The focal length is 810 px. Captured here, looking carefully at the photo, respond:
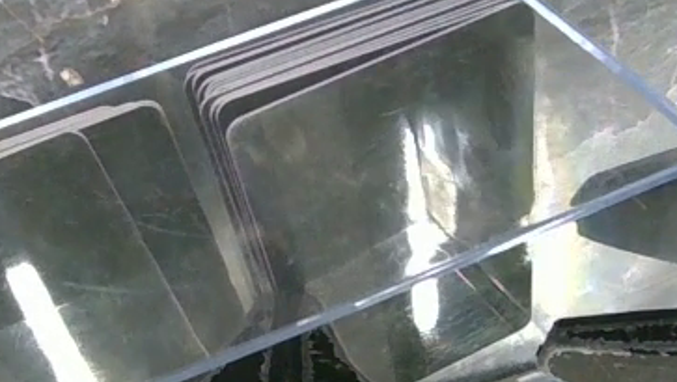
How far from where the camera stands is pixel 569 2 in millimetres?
156

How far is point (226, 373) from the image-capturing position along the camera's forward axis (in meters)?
0.105

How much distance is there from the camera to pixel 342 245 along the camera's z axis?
0.126 m

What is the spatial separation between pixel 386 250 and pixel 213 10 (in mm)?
48

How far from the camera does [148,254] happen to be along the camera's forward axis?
0.128 m

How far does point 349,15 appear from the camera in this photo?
0.136 meters

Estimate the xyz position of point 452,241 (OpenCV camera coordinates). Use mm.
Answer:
(17, 8, 126)

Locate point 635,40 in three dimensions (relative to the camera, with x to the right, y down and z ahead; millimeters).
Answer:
(60, -31, 169)

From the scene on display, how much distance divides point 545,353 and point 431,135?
0.040 metres

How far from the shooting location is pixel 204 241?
0.128 meters

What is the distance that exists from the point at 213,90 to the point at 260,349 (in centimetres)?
4.3

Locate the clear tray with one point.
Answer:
[599, 43]

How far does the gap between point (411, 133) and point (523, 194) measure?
0.066ft

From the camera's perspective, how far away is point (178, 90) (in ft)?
0.435

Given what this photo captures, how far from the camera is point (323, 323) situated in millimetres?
119
